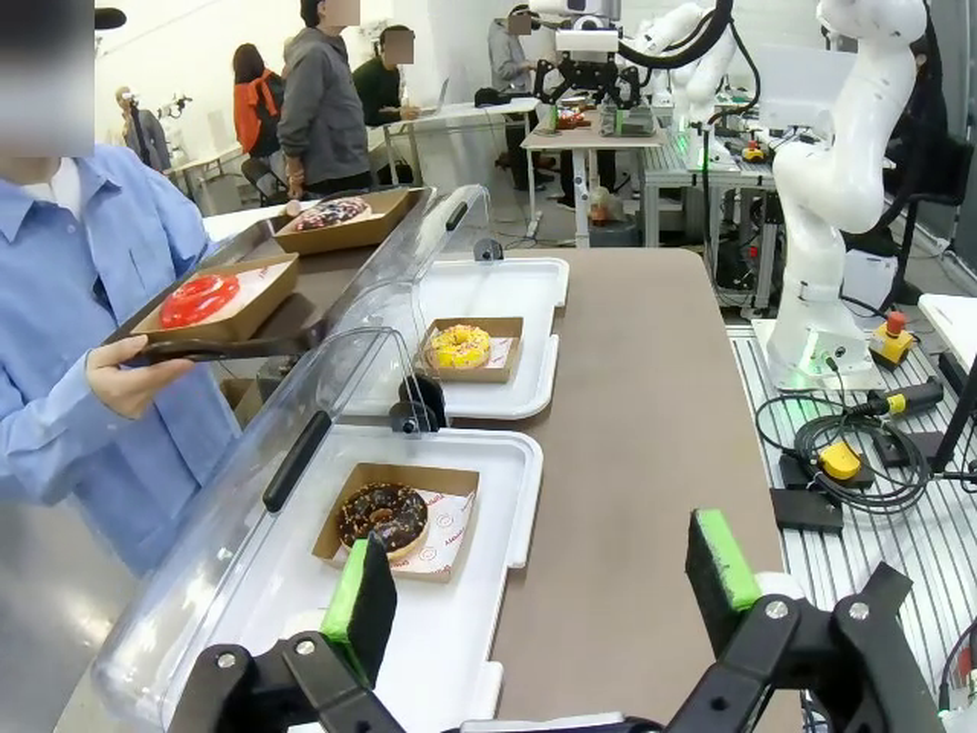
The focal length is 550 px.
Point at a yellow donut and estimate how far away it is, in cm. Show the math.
Location: (463, 347)
Edges: (429, 347), (490, 347)
Size in pixels = 490 − 429 = 61 px
Real size ≈ 8.6 cm
Distance = focal length × real size ÷ size in pixels = 550 × 8.6 ÷ 61 = 77.5 cm
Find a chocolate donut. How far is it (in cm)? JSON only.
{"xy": [391, 510], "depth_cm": 54.2}
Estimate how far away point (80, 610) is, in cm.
143.0
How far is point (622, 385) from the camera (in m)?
0.715
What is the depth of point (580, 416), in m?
0.675
